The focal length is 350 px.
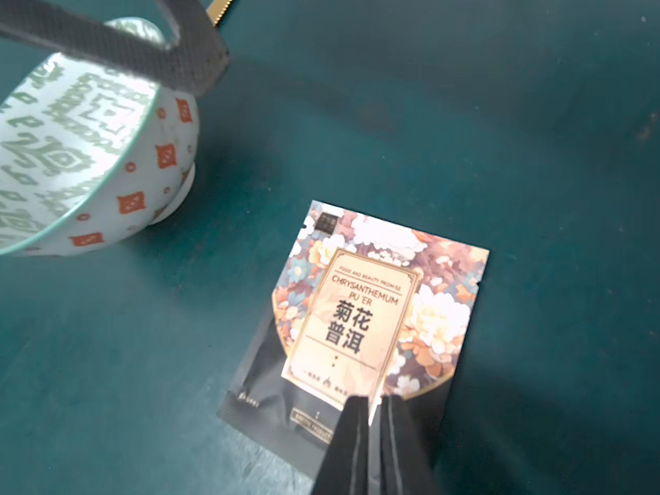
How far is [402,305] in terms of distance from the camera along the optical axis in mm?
134

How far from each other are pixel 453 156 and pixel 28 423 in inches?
8.99

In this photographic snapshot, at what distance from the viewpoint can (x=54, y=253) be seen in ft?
0.51

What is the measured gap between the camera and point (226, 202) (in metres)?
0.19

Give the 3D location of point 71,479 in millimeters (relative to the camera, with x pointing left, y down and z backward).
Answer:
(106, 89, -166)

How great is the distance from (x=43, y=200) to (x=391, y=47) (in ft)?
0.66

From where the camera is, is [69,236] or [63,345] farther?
[63,345]

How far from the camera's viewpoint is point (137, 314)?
0.608 ft

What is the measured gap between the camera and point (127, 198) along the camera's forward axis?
0.15m

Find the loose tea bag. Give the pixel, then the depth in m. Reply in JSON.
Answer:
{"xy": [382, 314], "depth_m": 0.136}

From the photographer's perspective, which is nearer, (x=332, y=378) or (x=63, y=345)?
(x=332, y=378)

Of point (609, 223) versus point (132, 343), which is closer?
point (609, 223)

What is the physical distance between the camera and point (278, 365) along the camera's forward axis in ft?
0.48

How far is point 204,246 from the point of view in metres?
0.18

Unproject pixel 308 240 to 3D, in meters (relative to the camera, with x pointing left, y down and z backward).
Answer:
(0.009, -0.003, -0.161)

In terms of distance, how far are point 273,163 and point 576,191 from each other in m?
0.14

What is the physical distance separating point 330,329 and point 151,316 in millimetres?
94

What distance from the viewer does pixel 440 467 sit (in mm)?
112
